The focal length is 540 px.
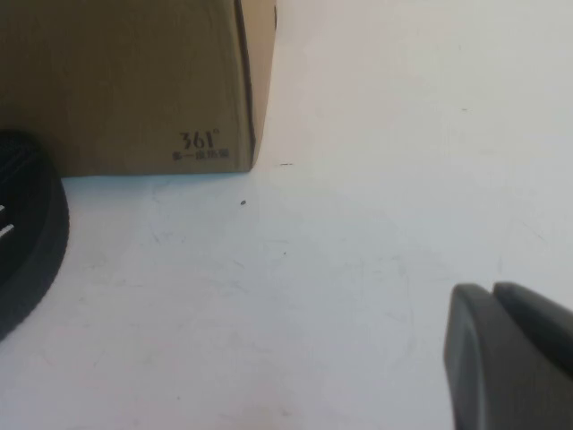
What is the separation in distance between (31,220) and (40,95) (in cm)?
7.7

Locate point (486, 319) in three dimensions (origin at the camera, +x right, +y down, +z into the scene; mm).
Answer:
(37, 18, 97)

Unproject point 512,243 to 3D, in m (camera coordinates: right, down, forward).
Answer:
(0.128, 0.012, 0.298)

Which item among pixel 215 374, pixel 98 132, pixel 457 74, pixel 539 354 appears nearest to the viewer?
pixel 539 354

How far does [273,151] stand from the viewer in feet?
1.231

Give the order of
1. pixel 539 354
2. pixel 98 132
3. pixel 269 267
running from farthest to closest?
pixel 98 132 → pixel 269 267 → pixel 539 354

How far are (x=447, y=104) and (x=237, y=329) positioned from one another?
249 millimetres

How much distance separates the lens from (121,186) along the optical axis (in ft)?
1.166

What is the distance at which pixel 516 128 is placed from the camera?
1.247ft

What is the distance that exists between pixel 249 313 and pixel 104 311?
7.5 cm

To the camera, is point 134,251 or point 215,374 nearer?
point 215,374

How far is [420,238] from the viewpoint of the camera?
0.999 ft

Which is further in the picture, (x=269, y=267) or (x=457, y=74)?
(x=457, y=74)

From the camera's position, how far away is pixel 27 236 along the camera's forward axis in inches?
11.73

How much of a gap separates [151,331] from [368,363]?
10.7 cm

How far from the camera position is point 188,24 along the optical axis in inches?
11.32

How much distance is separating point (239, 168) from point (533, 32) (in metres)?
0.317

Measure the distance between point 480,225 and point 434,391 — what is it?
4.46 inches

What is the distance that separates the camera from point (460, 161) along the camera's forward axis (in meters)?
0.355

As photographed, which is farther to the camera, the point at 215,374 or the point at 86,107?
the point at 86,107

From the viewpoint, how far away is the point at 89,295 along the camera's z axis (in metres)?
0.288

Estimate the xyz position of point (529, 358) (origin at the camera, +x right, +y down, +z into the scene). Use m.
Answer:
(0.039, 0.021, 0.084)

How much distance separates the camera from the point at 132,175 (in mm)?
365
